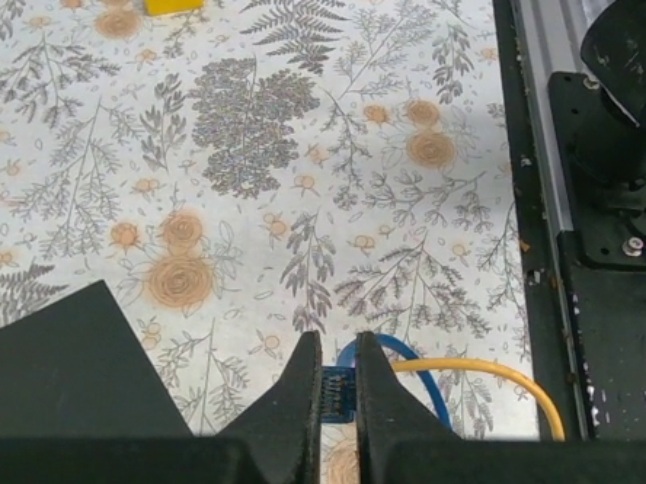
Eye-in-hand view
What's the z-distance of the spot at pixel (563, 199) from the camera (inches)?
Roughly 18 in.
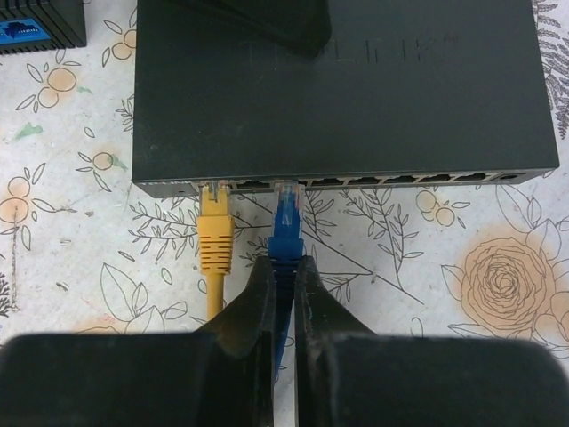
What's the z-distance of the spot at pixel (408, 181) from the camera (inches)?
Roughly 6 in.
